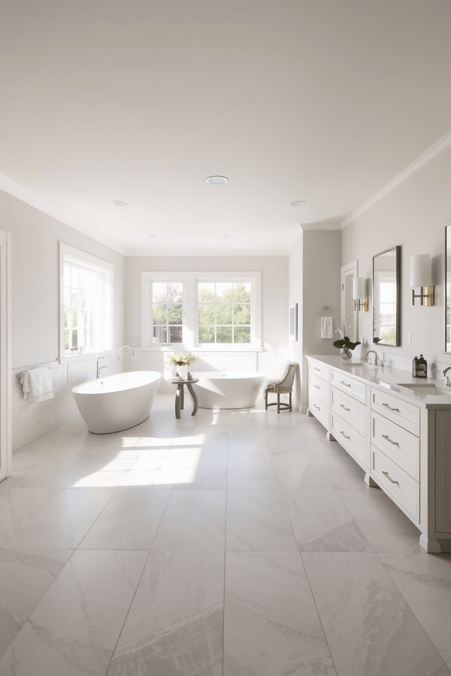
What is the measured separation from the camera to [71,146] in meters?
2.93

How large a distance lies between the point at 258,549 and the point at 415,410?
1.20m

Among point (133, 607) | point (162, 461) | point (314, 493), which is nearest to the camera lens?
point (133, 607)

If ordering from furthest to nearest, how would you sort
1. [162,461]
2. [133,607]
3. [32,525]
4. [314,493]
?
[162,461] > [314,493] > [32,525] > [133,607]

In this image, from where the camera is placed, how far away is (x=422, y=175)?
314 cm

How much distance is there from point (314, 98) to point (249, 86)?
0.43 metres

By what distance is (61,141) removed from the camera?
2.86 meters

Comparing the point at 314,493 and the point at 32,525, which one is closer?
the point at 32,525

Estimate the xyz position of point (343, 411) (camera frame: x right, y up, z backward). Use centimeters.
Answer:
(112, -70, -357)

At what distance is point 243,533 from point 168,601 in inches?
26.8

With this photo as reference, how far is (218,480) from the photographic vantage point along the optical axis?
121 inches

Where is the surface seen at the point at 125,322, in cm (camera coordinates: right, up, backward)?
(-190, 29, -711)

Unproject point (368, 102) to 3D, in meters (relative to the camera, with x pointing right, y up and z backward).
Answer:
(0.90, 1.48, -2.37)

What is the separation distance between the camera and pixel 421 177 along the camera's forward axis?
316 centimetres

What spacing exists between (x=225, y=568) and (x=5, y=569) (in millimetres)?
1140

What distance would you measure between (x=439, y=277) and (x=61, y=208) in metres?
4.15

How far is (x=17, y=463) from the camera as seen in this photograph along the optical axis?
349cm

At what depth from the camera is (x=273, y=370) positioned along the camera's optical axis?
7.04m

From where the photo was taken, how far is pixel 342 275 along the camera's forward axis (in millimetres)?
5262

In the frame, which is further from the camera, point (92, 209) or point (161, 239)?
point (161, 239)

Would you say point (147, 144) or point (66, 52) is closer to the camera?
point (66, 52)

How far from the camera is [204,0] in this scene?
1619 millimetres

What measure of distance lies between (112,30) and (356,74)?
1304 millimetres
